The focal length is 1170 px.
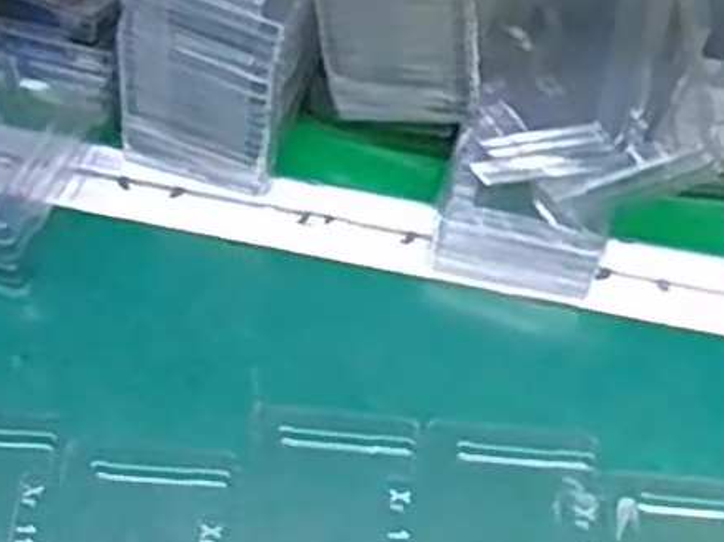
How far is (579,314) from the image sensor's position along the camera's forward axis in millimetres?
558

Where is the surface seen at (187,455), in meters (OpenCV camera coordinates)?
(-0.074, 0.078, 0.489)

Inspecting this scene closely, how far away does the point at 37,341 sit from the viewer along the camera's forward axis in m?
0.520

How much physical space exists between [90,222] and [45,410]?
0.331 feet

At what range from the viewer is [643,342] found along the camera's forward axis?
553 mm

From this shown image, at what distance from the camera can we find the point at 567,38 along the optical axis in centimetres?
58.1

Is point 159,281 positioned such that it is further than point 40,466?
Yes

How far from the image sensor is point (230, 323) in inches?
21.04

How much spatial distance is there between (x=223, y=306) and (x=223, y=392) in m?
0.049

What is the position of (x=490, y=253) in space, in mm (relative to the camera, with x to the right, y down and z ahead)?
(58, -7, 551)

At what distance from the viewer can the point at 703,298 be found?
56.6cm

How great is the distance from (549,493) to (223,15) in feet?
0.812

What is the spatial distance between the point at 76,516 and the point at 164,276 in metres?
0.126

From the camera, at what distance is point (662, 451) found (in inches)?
20.19

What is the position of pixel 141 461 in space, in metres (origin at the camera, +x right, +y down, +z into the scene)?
(-0.094, 0.081, 0.487)

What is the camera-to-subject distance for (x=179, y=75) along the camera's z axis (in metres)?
0.548

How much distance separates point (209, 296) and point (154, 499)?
10.7 centimetres

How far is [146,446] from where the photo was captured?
0.492 m

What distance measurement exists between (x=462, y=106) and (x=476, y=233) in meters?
0.059

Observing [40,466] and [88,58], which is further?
[88,58]
